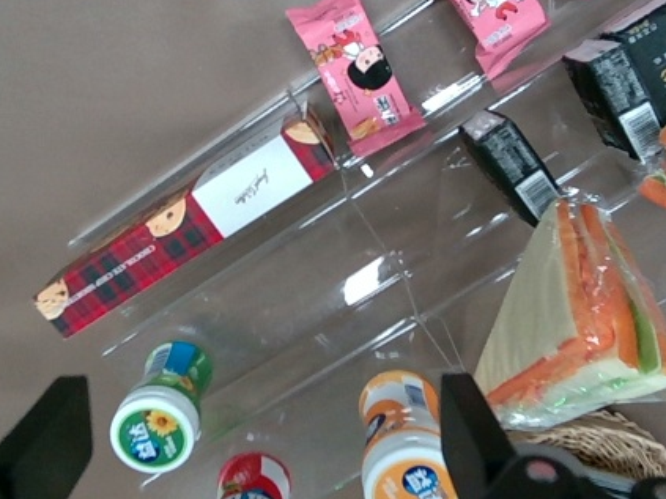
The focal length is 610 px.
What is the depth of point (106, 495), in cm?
59.7
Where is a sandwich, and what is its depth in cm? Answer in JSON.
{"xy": [580, 343], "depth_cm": 28.6}
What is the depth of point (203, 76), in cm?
50.9
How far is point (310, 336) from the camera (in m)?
0.551
